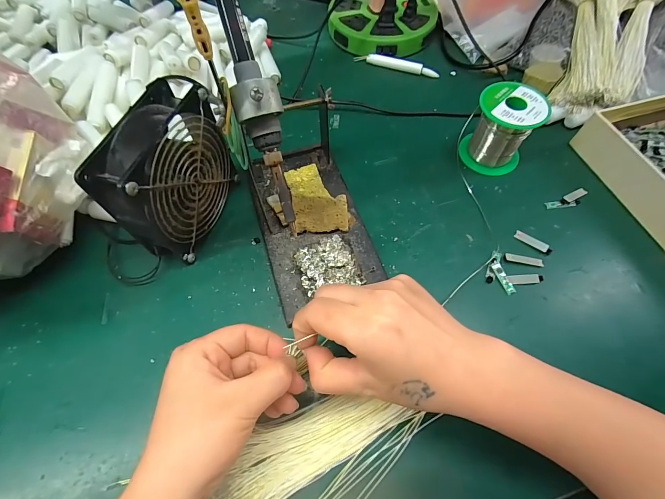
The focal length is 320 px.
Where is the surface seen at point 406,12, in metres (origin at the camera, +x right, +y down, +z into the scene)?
(0.101, -0.324, 0.442)

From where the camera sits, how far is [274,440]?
0.794 feet

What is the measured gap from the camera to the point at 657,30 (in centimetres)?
37.9

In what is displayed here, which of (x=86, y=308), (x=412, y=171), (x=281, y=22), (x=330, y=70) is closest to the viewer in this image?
(x=86, y=308)

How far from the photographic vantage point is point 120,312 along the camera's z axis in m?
0.297

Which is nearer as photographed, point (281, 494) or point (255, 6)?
point (281, 494)

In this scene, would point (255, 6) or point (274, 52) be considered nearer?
point (274, 52)

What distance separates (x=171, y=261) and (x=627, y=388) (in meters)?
0.416

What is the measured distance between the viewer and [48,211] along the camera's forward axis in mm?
271

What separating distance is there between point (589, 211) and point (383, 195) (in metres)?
0.214

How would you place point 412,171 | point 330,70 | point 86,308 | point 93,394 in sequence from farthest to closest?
point 330,70
point 412,171
point 86,308
point 93,394

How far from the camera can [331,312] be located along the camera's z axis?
0.611ft

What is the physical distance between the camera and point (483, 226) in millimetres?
335

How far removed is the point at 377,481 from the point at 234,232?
250 mm

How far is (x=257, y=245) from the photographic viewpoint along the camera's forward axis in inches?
12.92

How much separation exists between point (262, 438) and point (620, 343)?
0.314 metres

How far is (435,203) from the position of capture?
35.0 centimetres

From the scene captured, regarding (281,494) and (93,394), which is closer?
(281,494)

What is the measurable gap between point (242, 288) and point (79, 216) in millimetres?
186

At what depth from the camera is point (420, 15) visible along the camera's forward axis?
1.476ft

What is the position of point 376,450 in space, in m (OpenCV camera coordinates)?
(0.032, 0.149, 0.241)

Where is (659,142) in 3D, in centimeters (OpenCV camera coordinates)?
(35.4, -11.5, 35.0)

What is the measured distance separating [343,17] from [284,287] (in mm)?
400
